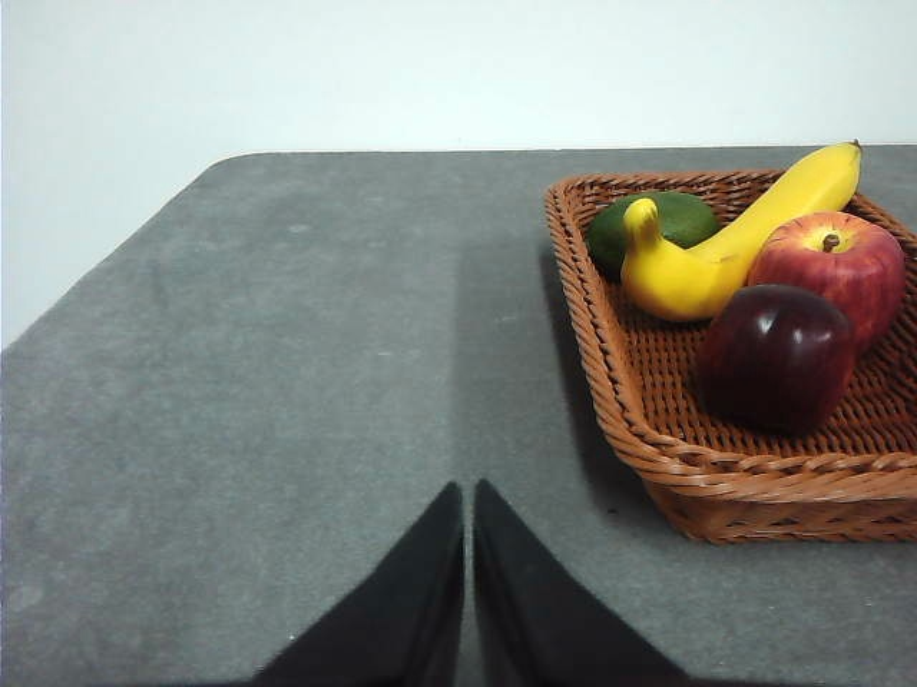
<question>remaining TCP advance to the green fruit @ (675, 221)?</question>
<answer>Roughly 29.1 centimetres ahead of the tips.</answer>
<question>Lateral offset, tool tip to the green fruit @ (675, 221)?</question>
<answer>12.4 centimetres right, roughly.</answer>
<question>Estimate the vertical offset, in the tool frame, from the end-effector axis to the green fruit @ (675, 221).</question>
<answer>Estimate: 0.3 centimetres up.</answer>
